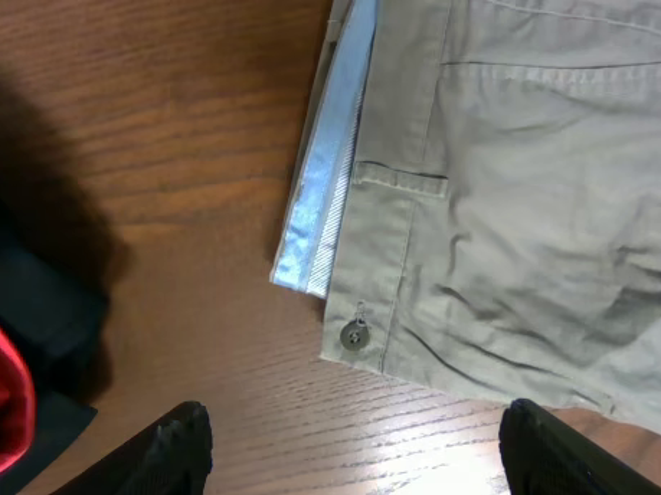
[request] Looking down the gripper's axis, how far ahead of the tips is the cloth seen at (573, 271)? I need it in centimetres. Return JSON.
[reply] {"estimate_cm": 17.1}
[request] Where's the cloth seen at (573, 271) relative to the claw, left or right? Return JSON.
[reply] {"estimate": "right"}
